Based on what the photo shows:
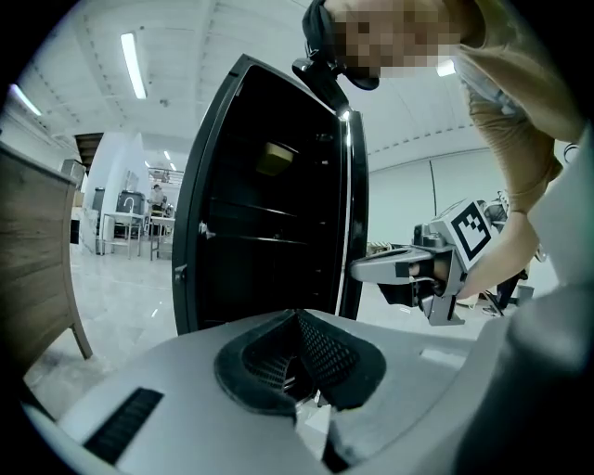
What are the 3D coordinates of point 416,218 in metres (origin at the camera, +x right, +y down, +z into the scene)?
(2.545, -0.424, 2.507)

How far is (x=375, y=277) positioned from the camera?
0.152 m

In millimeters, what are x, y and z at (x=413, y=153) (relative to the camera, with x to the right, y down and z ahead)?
(2490, -1840, 2264)

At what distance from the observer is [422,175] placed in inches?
91.23

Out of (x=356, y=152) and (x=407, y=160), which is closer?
(x=356, y=152)

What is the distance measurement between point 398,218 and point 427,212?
656mm

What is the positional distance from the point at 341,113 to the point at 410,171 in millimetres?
3410

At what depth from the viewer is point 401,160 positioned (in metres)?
2.517

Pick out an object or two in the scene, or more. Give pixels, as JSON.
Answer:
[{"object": "fridge door", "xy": [213, 194]}]

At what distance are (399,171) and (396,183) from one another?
1.002 feet

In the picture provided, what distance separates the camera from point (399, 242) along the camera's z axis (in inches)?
110.30

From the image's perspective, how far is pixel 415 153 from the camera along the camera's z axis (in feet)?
7.328

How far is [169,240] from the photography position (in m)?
2.179

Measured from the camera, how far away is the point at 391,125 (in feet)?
6.545

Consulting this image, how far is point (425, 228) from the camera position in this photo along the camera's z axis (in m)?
0.157

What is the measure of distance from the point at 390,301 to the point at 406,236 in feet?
11.054
